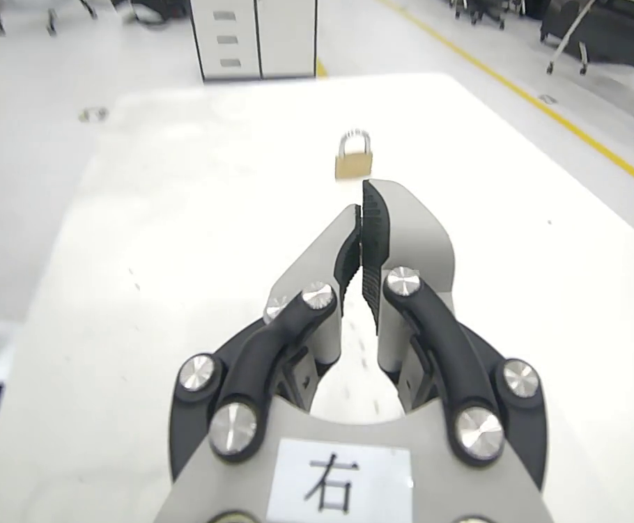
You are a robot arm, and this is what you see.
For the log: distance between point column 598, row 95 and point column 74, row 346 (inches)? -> approx. 127.3 inches
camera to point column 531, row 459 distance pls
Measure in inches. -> approx. 2.4 inches
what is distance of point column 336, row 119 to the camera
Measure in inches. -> approx. 18.8 inches
